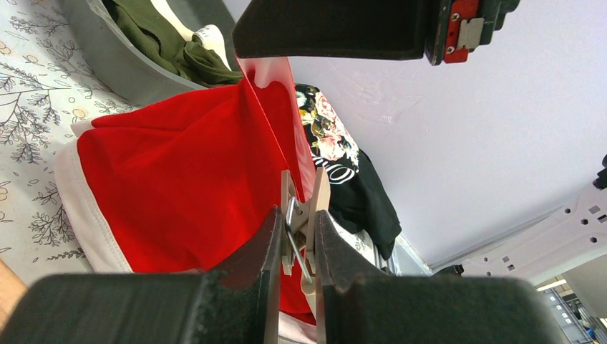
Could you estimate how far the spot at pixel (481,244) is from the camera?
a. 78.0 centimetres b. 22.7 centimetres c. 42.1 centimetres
a.
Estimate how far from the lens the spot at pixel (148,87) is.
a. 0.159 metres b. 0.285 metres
b.
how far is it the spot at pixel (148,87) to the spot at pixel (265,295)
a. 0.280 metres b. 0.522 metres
a.
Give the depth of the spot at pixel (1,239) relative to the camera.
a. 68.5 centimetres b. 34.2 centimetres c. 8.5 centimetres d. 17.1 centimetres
d.
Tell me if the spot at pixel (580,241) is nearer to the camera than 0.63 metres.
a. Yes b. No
a.
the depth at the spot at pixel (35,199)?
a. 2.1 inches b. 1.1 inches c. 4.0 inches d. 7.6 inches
d.
